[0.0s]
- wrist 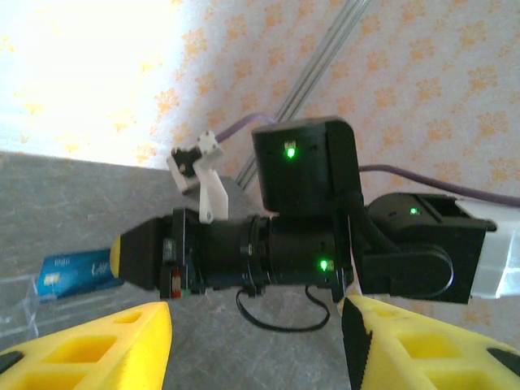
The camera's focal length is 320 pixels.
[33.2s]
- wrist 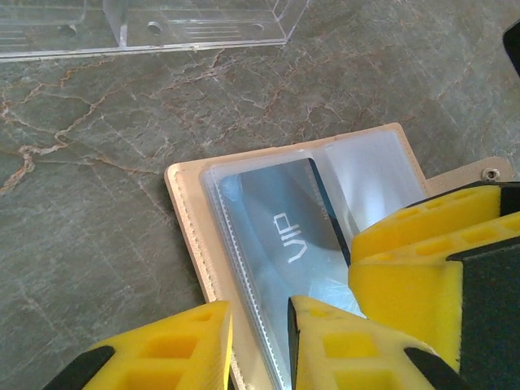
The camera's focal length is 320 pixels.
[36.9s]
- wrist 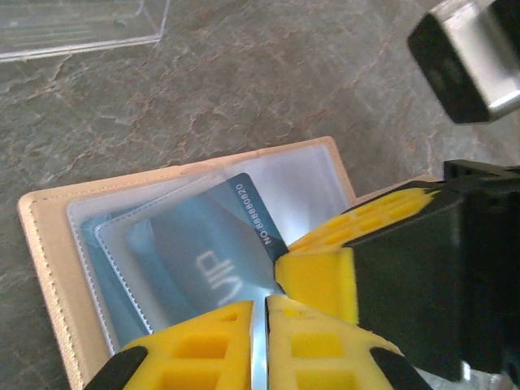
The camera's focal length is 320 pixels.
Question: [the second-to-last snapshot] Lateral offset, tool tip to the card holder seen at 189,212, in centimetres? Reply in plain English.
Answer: Estimate: 2.8 cm to the left.

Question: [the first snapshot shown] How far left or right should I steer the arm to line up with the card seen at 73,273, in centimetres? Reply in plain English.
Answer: Best guess: 16.4 cm to the left.

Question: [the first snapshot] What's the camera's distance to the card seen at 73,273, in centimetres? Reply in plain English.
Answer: It's about 27.9 cm away.

